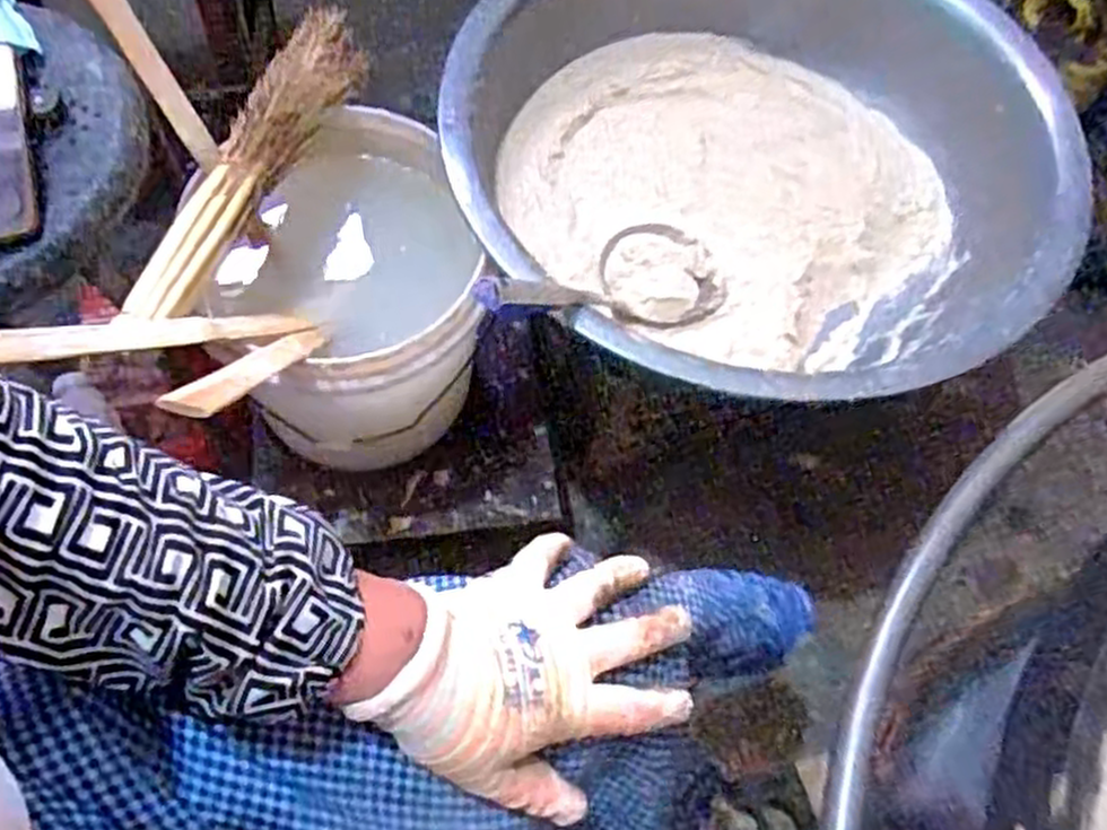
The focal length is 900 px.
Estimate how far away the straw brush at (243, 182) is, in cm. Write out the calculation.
Opposite edges: (349, 24), (132, 318)
Actual size across the view ≈ 28.8 cm
Size in pixels = √((349 − 132)² + (318 − 24)²) = 365 px
Distance = focal length × actual size ÷ size in pixels = 900 × 28.8 ÷ 365 = 71.0 cm
